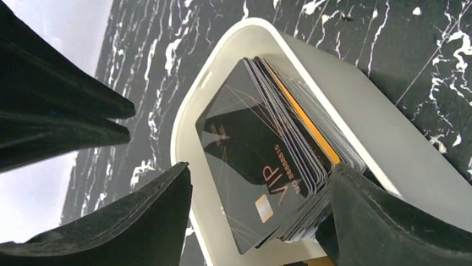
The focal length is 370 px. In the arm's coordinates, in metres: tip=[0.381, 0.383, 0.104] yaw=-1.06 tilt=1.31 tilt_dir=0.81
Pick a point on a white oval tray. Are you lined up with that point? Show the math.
White oval tray: at (404, 170)
Going straight down, the gripper lands at: (287, 174)
Gap right in the image ≈ 0.048 m
Gap up in the image ≈ -0.004 m
Image right, in the arm's axes = (cos(yaw), sin(yaw)) = (cos(-1.06), sin(-1.06)) = (0.489, -0.872)
Image up, in the arm's axes = (-sin(yaw), cos(yaw)) = (0.872, 0.489)
Move = gap right * image right + gap up * image up = 0.048 * (0.489, -0.872) + (-0.004) * (0.872, 0.489) = (0.020, -0.044) m
Target = tip + move = (0.381, 0.383) + (0.020, -0.044) = (0.401, 0.339) m
Length of the move = sqrt(0.020^2 + (-0.044)^2) = 0.048 m
Lined up (within 0.02 m)? 0.048 >= 0.02, so no
